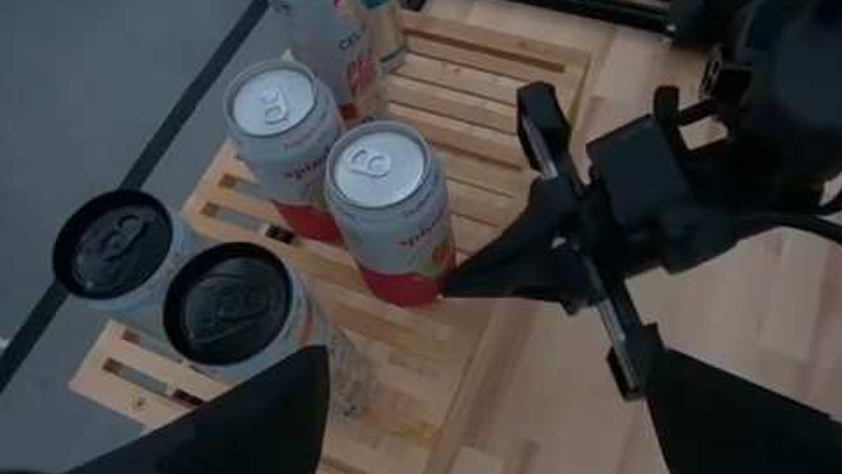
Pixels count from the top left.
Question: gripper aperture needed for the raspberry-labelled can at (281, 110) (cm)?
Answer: Around 5.8 centimeters, I'd say.

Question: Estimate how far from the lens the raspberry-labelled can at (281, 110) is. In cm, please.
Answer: About 31.2 centimeters.

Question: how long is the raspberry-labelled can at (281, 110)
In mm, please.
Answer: close to 120 millimeters

